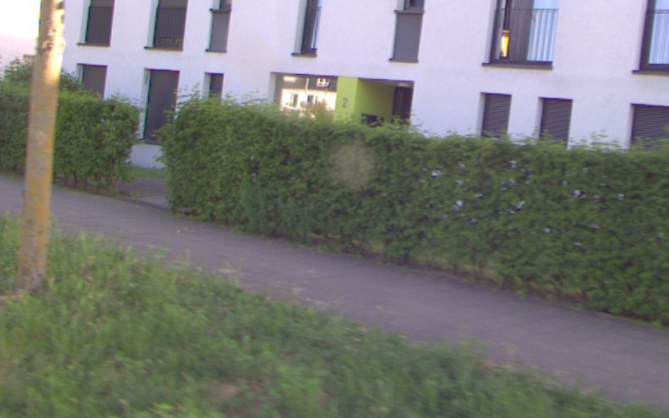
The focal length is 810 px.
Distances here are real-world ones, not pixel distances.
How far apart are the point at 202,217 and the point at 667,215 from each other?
6.48 m

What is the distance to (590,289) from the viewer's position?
752cm

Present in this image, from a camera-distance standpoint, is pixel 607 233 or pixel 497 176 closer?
pixel 607 233

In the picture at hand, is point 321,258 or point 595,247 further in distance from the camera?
point 321,258

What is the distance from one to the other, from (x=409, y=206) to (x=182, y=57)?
1322cm

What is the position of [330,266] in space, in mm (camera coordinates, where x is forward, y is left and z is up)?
(8736, 23, -584)

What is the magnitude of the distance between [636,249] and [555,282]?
1.12m

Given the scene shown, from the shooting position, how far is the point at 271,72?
18.9m

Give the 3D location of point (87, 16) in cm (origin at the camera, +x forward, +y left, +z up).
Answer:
(2381, 682, 522)

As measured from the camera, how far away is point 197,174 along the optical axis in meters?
11.5

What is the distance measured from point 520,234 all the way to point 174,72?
14689 mm

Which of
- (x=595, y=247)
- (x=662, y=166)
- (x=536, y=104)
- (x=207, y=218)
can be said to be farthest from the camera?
(x=536, y=104)

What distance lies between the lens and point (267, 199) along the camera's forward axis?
10591 mm

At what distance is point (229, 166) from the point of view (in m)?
10.9

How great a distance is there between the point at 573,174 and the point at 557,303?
1.23 m

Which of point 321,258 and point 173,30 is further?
point 173,30

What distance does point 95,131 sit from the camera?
13.5m

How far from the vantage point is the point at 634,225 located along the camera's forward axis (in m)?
7.13

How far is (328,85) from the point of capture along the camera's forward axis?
20529mm

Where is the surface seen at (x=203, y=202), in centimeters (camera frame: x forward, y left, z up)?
(1149, 175, 10)

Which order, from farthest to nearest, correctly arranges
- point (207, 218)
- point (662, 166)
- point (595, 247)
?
point (207, 218) → point (595, 247) → point (662, 166)

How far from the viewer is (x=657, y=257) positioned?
701 centimetres

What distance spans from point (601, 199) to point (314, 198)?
3.70 meters
